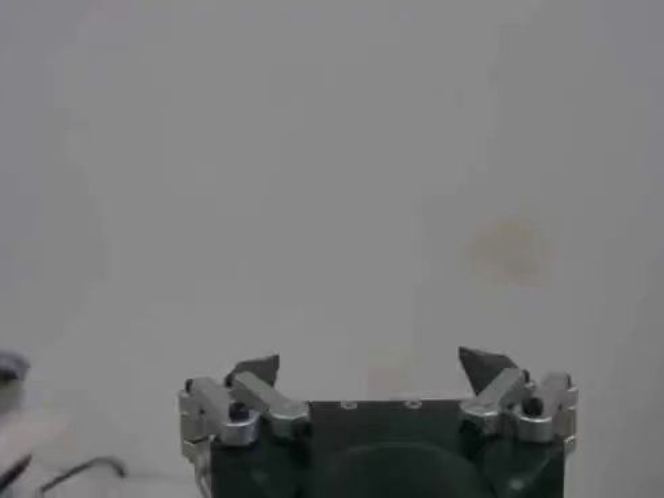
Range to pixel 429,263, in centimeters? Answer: approximately 53.6 cm
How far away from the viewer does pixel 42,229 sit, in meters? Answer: approximately 0.649 m
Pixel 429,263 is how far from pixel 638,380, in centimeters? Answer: approximately 27.7 cm
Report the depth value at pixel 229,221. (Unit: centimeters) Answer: approximately 58.7 cm
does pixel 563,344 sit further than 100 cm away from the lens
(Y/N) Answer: N
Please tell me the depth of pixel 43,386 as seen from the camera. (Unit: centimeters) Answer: approximately 65.1 cm
